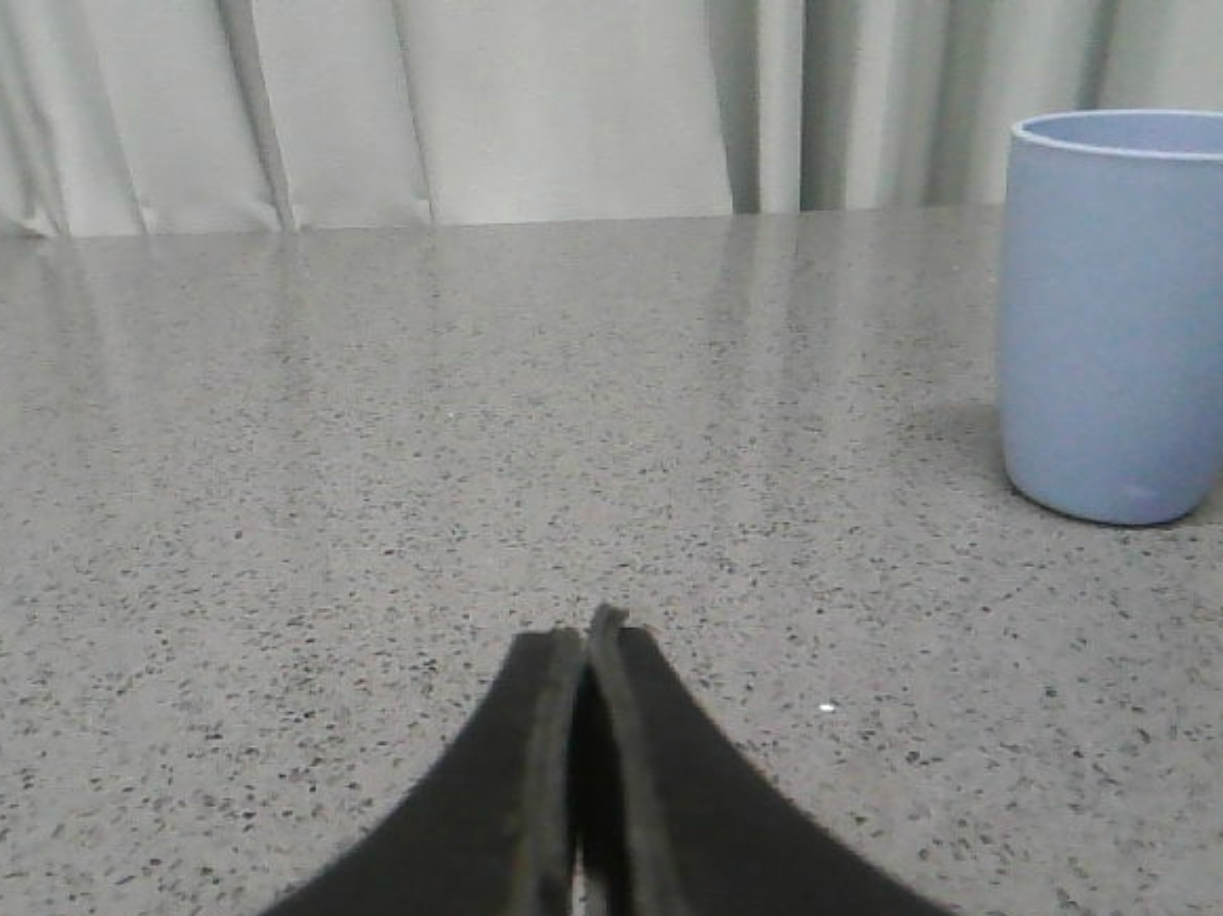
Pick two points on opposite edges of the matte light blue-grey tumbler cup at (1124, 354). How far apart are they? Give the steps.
Real span ≈ 12.0 cm
Opposite edges: (1124, 110), (1124, 525)
Span in pixels = 525 − 110 = 415 px
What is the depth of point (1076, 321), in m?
0.27
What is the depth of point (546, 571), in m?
0.28
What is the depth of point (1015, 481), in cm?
31.4
